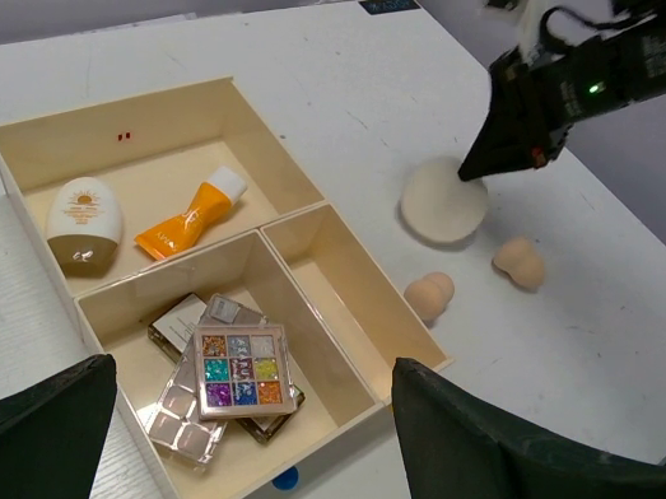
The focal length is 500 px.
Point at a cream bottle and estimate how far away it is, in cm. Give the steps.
Position in the image: (84, 219)
Endpoints: (46, 226), (121, 226)
Size in the image = 121 − 46 = 75 px
Physical size ≈ 6.0 cm
Distance from the camera = focal length × physical size ÷ size in the image = 500 × 6.0 ÷ 75 = 40.0 cm
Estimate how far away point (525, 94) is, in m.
0.415
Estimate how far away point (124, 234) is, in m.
0.444
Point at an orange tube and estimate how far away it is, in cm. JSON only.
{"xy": [175, 234], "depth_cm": 43.2}
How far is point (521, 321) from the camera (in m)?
0.508
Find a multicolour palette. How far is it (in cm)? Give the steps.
Position in the image: (243, 378)
Endpoints: (197, 373), (289, 367)
Size in the image = √((289 − 197)² + (373 − 367)²) = 92 px
Physical size ≈ 7.0 cm
Distance from the camera = focal length × physical size ÷ size in the image = 500 × 7.0 ÷ 92 = 38.0 cm
